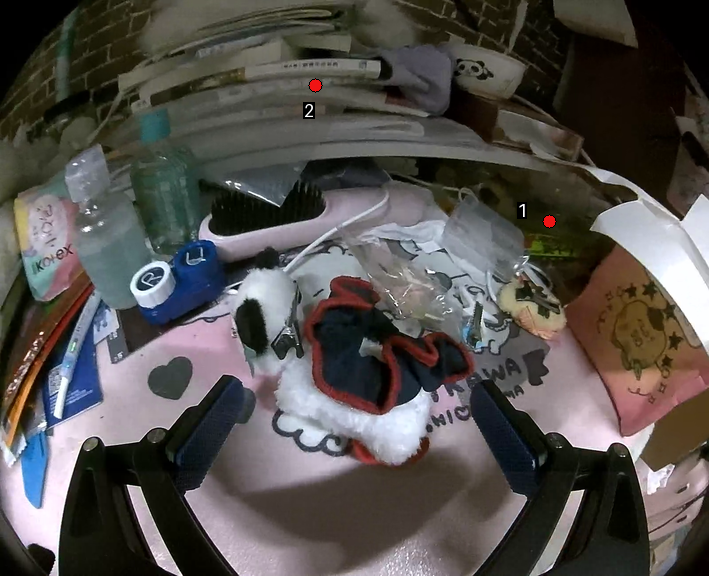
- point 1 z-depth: 28.9 centimeters.
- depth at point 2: 18.6 centimeters.
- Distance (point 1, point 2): 32.8 centimeters.
